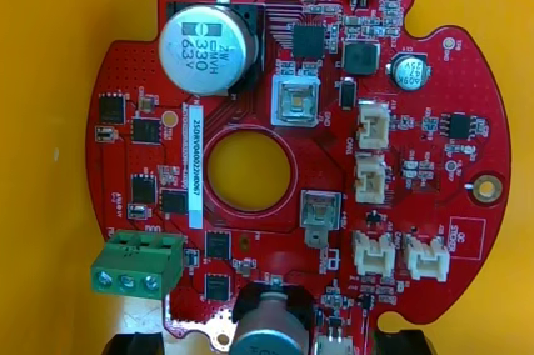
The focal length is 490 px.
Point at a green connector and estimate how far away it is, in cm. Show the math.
Location: (126, 261)
Endpoints: (94, 262), (182, 267)
Size in the image = √((182 - 94)² + (267 - 262)²) = 88 px
Actual size ≈ 1.9 cm
Distance = focal length × actual size / size in the image = 490 × 1.9 / 88 = 10.6 cm
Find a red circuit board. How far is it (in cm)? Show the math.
Location: (428, 181)
Endpoints: (86, 151), (509, 160)
Size in the image = √((509 - 86)² + (160 - 151)²) = 423 px
Actual size ≈ 9.0 cm
Distance = focal length × actual size / size in the image = 490 × 9.0 / 423 = 10.4 cm
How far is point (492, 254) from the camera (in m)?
0.12
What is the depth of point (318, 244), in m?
0.10
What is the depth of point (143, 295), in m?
0.10
